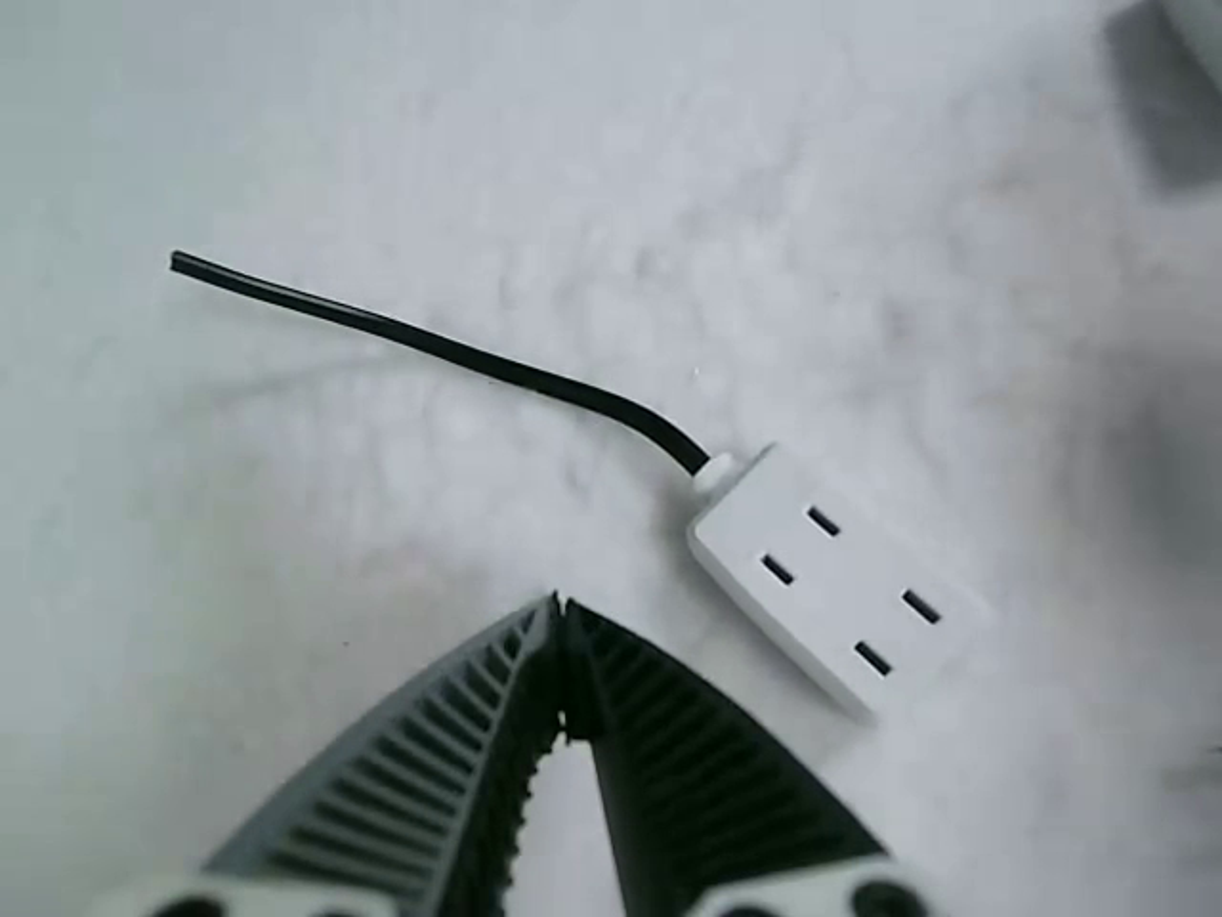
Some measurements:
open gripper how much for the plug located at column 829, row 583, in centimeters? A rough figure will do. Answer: 3 cm
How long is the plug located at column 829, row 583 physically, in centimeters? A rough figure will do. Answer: 5 cm
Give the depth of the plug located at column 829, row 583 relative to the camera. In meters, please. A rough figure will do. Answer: 0.15 m
